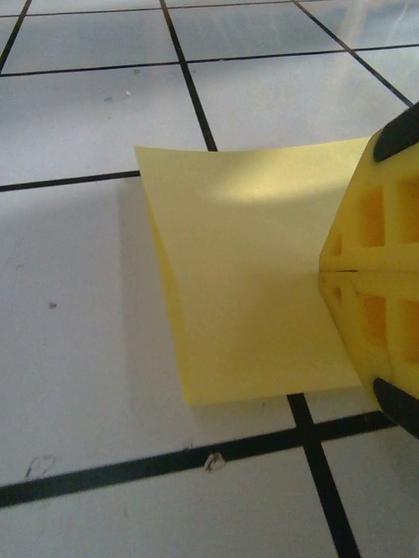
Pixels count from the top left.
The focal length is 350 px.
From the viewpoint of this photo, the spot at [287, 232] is 10.8 cm away.
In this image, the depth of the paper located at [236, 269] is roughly 9.9 cm.
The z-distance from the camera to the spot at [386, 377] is 6.1 cm.
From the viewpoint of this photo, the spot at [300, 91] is 17.2 cm away.
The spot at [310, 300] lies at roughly 9.1 cm from the camera.
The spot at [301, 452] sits 7.2 cm from the camera.
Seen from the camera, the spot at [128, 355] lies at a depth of 8.5 cm.
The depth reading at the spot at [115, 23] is 23.2 cm.
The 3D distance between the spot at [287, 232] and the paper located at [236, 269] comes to 2.2 cm.
